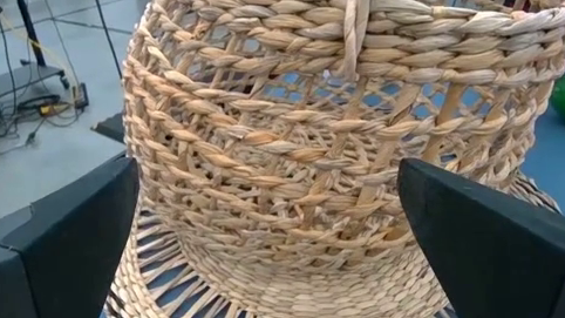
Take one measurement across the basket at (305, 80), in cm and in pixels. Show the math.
Physical size ≈ 24.9 cm
Edge pixels: (126, 102), (546, 102)
Size in the image = 546 - 126 = 420 px
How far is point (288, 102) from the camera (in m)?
0.188
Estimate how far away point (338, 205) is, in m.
0.185
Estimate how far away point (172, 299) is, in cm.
27.1
